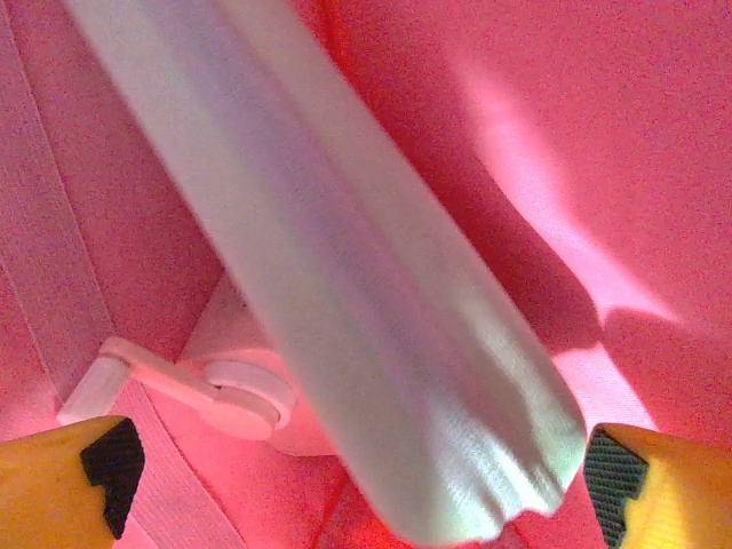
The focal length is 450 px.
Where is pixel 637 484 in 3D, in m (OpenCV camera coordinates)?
(0.049, 0.036, 0.078)

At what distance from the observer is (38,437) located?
0.263ft

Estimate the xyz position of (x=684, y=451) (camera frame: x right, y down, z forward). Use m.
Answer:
(0.056, 0.030, 0.076)

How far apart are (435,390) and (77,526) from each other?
66 millimetres

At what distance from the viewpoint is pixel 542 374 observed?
0.297ft

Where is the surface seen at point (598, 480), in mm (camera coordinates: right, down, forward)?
(49, 41, 90)

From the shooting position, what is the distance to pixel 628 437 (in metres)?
0.08

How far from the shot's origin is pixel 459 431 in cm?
8.2

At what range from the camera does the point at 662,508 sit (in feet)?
0.24

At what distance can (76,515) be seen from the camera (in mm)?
75

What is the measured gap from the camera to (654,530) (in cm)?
7.4

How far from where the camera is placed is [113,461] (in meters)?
0.09

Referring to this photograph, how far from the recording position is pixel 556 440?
0.298 ft
